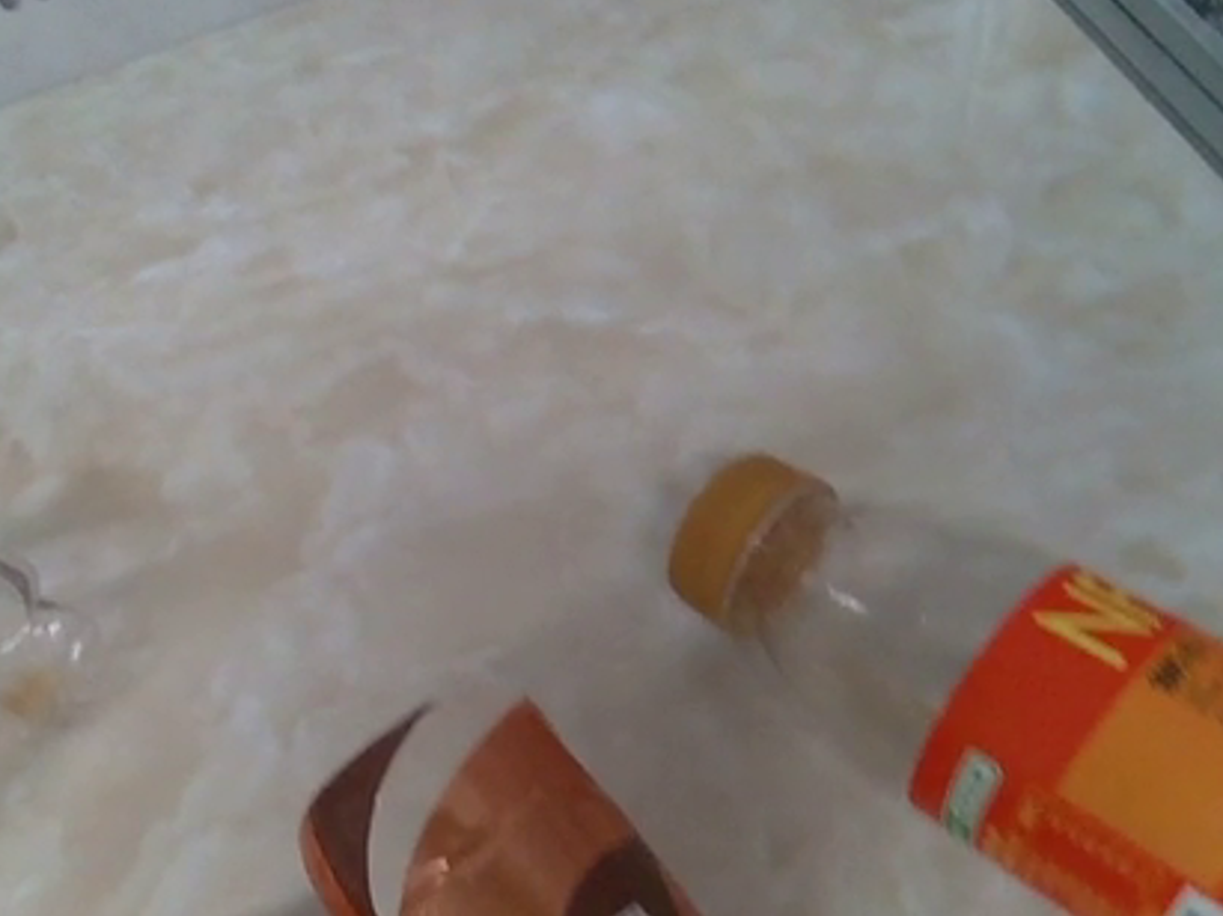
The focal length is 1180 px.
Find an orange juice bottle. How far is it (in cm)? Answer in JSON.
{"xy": [1221, 816], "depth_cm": 18.6}
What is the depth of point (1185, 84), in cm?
37.7
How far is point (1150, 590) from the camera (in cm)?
27.0
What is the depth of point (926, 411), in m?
0.308
